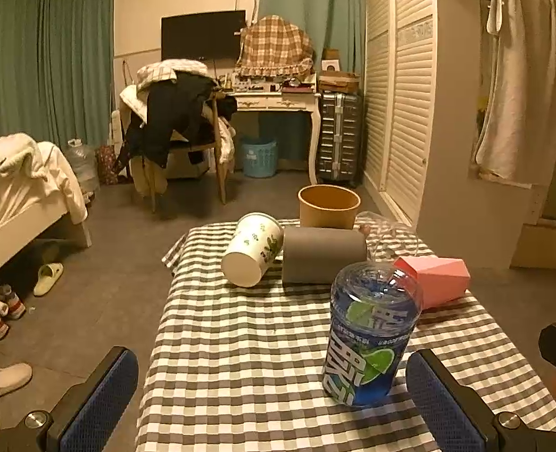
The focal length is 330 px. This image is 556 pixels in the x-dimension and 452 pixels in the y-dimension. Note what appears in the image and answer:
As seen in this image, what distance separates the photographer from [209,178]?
104.10 inches

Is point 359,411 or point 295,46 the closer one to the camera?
point 359,411

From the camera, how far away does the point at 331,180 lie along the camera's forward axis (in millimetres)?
2522

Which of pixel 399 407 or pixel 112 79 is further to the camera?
pixel 112 79

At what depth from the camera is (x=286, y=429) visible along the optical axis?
225mm

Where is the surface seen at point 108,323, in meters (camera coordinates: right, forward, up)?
(-0.618, 1.040, -0.345)

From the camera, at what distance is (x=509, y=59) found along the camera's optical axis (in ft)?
3.18

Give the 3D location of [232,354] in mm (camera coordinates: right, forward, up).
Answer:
(-44, 298, -124)

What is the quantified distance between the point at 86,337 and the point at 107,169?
2.02 m

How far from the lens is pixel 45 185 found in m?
1.17

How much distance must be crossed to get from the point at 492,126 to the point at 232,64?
2120 mm

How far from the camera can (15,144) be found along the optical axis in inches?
40.10

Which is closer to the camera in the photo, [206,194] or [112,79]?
[206,194]

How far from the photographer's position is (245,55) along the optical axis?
7.809 feet

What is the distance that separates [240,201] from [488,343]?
195.7 centimetres

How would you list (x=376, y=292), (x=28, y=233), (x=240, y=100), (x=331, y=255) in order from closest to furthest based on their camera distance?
(x=376, y=292), (x=331, y=255), (x=28, y=233), (x=240, y=100)

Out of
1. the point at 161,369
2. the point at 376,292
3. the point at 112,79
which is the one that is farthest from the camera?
the point at 112,79

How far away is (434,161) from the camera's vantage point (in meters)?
1.23

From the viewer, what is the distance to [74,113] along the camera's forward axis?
2.81 meters

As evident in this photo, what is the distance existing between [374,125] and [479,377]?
7.313 feet

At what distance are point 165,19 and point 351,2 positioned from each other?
1589 mm

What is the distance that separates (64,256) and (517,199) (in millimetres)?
2298

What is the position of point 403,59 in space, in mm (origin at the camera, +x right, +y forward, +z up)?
(726, 1643, 985)
